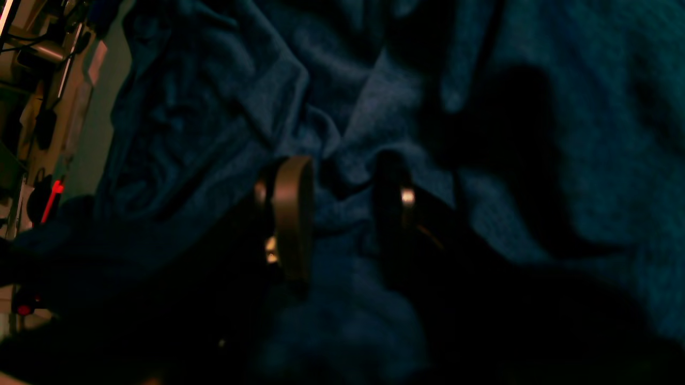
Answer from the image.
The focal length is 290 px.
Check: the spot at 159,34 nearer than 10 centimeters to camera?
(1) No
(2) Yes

1

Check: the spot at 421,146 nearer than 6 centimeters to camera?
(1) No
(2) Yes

1

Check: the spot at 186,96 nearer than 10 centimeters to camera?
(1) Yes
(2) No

2

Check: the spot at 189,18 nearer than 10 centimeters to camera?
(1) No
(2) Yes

1

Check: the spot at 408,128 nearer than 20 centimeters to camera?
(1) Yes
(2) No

1

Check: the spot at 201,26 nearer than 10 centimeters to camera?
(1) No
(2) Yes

1

